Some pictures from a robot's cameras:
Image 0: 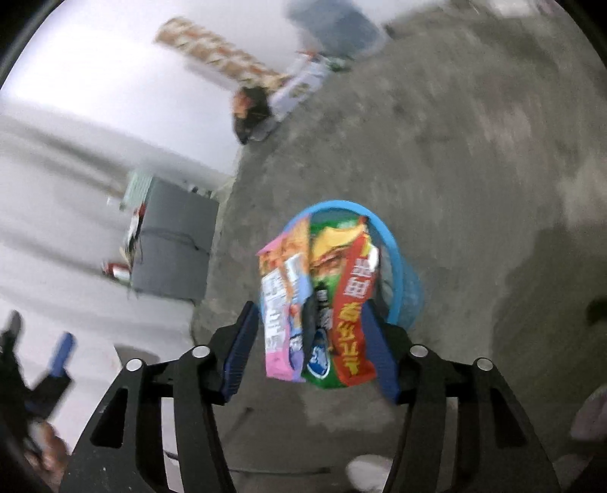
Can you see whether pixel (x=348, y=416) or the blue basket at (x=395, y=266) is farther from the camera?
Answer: pixel (x=348, y=416)
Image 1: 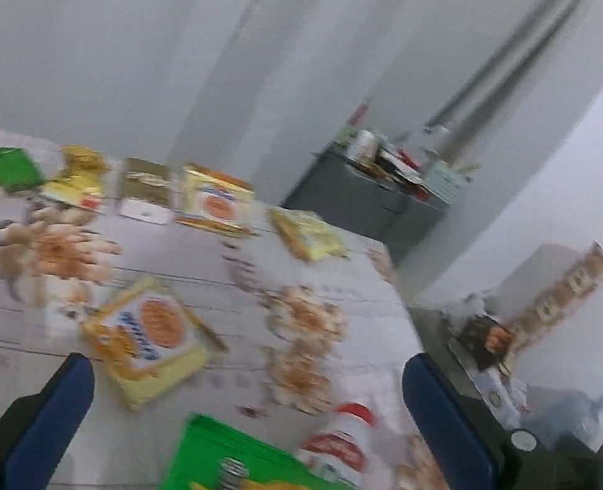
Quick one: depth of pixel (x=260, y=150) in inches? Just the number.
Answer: 42.1
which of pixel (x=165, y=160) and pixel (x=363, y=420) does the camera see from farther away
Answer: pixel (x=165, y=160)
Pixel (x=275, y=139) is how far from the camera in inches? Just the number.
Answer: 42.1
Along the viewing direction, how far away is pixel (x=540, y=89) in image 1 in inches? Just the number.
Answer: 48.9
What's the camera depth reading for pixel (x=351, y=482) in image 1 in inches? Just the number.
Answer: 9.2
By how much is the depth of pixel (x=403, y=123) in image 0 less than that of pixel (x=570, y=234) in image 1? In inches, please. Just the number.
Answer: 40.3
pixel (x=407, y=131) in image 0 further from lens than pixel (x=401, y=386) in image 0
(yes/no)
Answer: Yes.
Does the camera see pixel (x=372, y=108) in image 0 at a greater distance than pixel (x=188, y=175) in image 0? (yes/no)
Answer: No.
